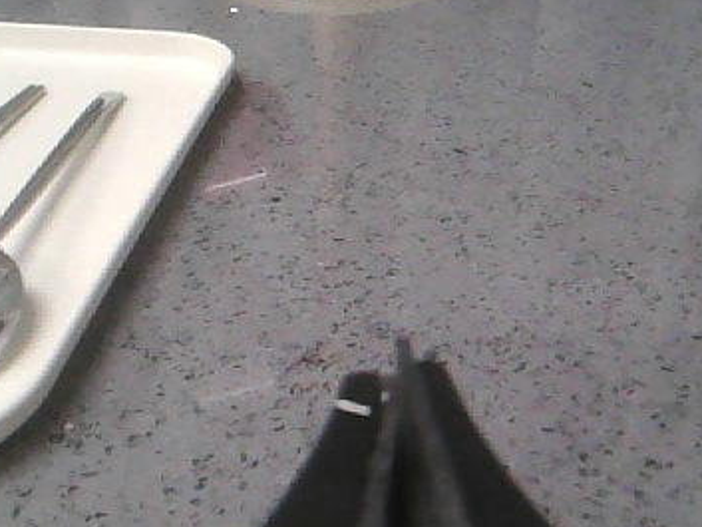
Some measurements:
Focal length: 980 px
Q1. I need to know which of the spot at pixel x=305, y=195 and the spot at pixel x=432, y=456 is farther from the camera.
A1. The spot at pixel x=305, y=195.

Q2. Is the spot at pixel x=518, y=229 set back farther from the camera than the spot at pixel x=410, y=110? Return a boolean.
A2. False

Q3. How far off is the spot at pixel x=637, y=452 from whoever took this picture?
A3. Roughly 22.7cm.

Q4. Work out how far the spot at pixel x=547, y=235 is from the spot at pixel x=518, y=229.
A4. Roughly 1.0cm.

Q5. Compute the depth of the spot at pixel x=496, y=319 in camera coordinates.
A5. Roughly 27.0cm.

